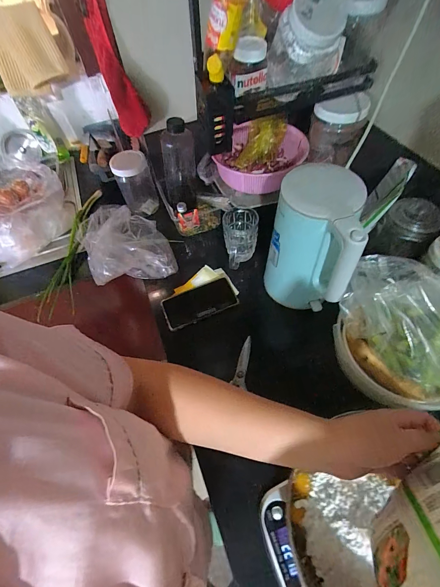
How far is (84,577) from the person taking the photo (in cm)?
14.9

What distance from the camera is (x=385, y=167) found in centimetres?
61.3

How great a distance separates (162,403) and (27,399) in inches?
5.88

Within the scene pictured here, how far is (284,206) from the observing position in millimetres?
450

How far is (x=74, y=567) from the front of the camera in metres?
0.148

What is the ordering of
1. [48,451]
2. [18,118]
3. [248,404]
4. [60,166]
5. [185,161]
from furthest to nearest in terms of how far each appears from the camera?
[60,166] → [18,118] → [185,161] → [248,404] → [48,451]

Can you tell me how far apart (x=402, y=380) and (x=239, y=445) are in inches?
12.11

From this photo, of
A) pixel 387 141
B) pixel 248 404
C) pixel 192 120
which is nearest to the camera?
pixel 248 404

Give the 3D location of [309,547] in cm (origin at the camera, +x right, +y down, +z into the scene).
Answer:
(11.4, 32.4, 36.1)

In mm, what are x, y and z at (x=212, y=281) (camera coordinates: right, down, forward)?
(-17, -29, 659)

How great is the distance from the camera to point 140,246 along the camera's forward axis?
67.7cm

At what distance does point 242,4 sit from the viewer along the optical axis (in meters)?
0.384

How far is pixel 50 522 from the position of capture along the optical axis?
0.481 feet

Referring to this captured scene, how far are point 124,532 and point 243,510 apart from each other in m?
1.084

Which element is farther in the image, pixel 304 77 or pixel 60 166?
pixel 60 166

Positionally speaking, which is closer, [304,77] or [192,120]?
[304,77]

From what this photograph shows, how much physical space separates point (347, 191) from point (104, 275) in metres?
0.533

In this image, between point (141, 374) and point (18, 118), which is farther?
point (18, 118)

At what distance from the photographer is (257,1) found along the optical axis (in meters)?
0.498

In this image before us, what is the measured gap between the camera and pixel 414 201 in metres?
0.530

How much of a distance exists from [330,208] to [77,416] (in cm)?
40.8

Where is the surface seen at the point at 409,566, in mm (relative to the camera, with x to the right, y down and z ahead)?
(149, 215, 223)

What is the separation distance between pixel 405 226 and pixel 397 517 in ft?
1.546
